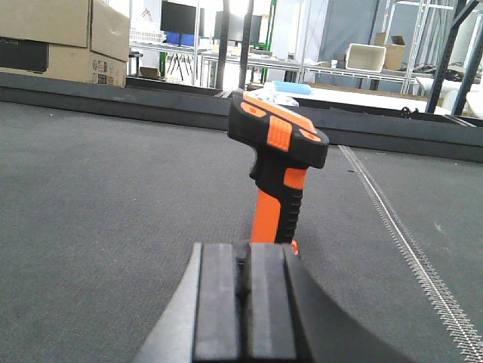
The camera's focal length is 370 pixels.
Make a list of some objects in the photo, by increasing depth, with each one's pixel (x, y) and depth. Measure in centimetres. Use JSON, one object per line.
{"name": "orange black handheld scanner", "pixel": [286, 143], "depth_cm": 32.2}
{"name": "cardboard box", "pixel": [93, 25], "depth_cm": 98.0}
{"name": "cardboard box", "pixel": [65, 62], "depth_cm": 98.9}

